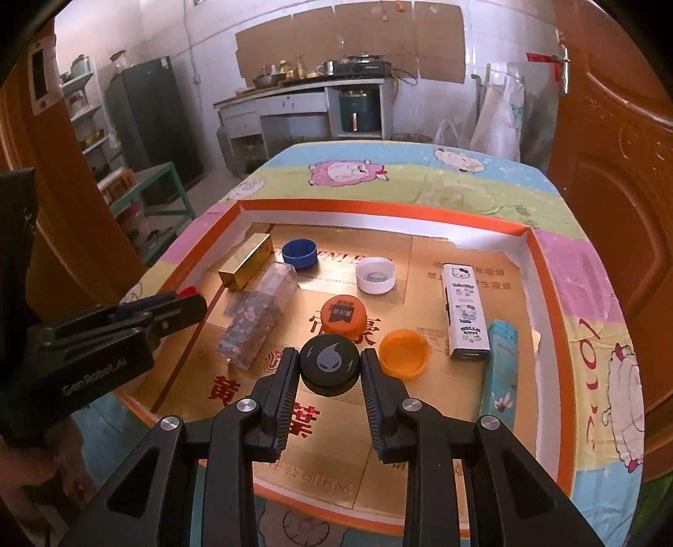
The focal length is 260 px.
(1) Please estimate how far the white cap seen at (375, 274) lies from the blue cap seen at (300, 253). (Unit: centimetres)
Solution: 7.1 centimetres
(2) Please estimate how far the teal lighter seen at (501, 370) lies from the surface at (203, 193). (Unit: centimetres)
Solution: 246.6 centimetres
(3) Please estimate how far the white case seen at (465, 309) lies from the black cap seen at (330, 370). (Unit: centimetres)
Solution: 10.0 centimetres
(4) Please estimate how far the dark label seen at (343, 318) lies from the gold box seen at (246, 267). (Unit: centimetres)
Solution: 9.7 centimetres
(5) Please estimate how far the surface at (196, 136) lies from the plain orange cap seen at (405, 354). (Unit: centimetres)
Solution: 298.0 centimetres
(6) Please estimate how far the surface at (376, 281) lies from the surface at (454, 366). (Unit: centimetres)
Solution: 8.1 centimetres
